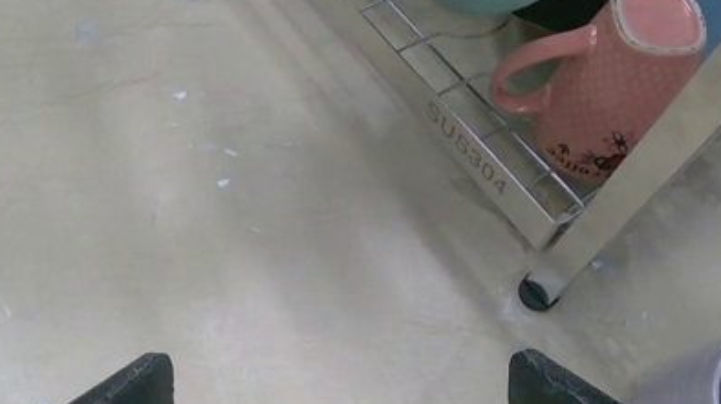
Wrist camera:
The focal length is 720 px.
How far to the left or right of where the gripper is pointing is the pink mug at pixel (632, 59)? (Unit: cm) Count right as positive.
13.1
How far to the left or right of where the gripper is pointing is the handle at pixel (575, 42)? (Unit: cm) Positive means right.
11.0
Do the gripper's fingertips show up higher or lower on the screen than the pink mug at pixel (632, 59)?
lower
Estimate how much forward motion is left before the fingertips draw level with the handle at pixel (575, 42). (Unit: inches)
8.7
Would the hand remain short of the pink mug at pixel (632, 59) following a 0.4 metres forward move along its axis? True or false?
false
